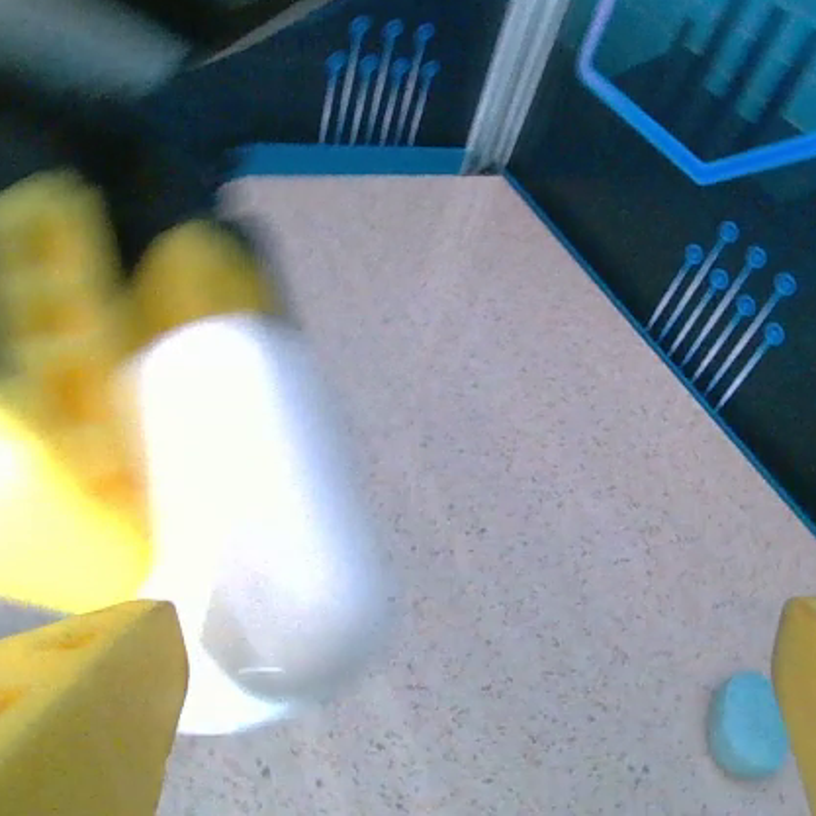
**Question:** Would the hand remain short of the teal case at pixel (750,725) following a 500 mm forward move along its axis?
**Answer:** No.

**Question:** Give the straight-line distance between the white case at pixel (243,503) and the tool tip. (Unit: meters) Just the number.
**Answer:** 0.038

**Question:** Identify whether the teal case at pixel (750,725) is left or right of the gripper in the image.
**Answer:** right

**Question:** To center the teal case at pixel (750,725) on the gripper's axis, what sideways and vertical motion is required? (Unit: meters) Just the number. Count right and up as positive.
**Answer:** (0.160, -0.313)

